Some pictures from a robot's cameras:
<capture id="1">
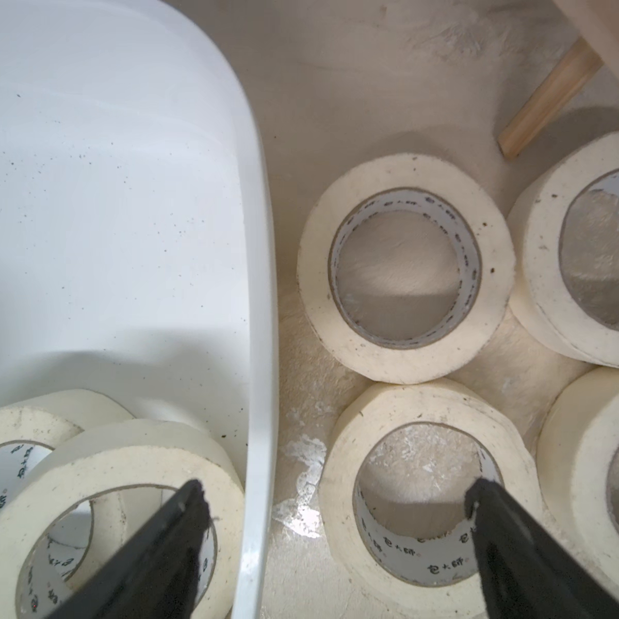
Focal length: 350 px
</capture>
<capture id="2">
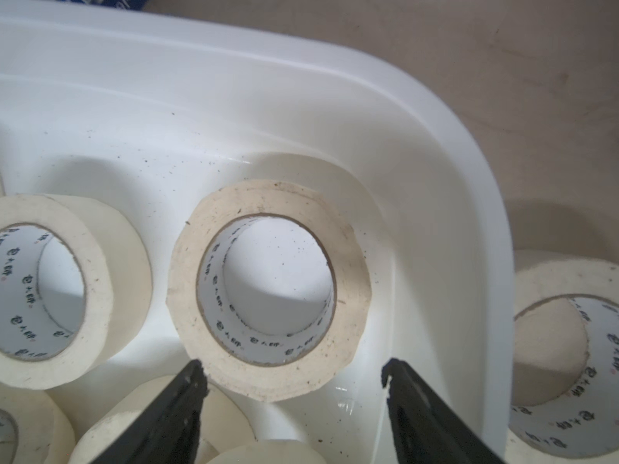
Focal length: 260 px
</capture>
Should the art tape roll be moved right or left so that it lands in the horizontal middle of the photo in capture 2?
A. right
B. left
A.
